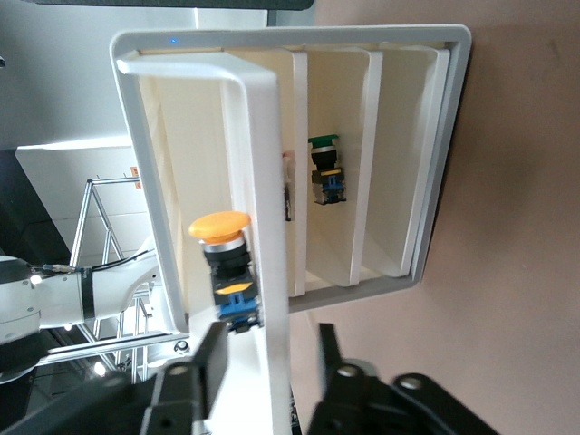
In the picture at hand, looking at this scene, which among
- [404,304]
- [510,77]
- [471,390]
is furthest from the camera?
[404,304]

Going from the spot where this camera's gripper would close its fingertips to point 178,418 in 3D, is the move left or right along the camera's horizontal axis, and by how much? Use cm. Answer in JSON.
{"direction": "left", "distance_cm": 1.9}

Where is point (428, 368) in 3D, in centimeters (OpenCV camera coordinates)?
(16.7, 18.2, 43.2)

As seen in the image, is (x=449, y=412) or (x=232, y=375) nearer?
(x=449, y=412)

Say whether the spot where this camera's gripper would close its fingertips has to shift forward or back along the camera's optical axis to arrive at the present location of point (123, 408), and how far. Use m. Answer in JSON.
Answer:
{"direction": "back", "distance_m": 0.059}

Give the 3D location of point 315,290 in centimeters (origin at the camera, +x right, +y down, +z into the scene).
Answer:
(2.6, 8.0, 40.5)

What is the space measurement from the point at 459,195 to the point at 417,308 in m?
0.167

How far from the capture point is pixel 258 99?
0.155 meters

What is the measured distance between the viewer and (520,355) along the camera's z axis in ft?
0.963

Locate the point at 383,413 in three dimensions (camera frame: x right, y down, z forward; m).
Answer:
(0.027, 0.058, 0.105)

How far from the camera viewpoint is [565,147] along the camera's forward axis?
238mm

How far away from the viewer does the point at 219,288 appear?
0.758 ft

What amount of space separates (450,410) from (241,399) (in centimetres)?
21.1

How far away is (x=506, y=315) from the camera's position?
30.4cm

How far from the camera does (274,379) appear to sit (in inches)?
8.07

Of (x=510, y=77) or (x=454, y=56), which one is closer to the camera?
(x=510, y=77)

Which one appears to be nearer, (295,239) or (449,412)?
(449,412)

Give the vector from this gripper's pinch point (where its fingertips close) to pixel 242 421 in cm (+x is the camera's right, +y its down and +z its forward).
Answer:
(-2.7, 8.7, 9.5)

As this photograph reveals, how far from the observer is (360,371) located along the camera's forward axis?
11.8cm

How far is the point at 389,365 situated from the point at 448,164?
33.3cm

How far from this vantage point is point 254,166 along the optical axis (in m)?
0.165

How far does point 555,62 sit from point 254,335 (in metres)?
0.297

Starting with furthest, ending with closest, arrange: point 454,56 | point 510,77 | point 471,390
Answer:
point 471,390, point 454,56, point 510,77

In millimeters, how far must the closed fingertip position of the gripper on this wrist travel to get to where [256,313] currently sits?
63

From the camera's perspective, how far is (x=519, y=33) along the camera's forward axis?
0.261 meters

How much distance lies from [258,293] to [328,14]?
21.99 inches

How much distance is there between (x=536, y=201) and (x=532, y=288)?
69mm
